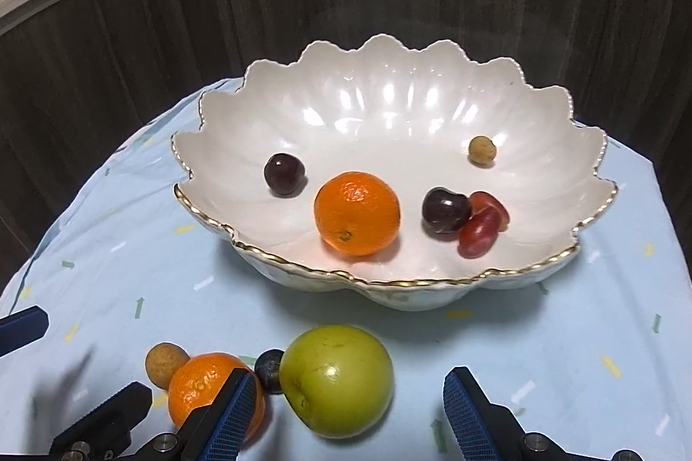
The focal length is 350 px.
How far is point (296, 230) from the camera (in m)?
0.216
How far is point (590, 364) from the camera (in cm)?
15.4
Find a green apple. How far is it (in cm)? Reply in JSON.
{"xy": [336, 372], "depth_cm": 12.7}
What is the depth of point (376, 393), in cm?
12.8
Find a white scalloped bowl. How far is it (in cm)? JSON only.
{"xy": [398, 113], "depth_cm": 28.8}
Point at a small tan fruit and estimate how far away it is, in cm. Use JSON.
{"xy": [164, 360], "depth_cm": 15.1}
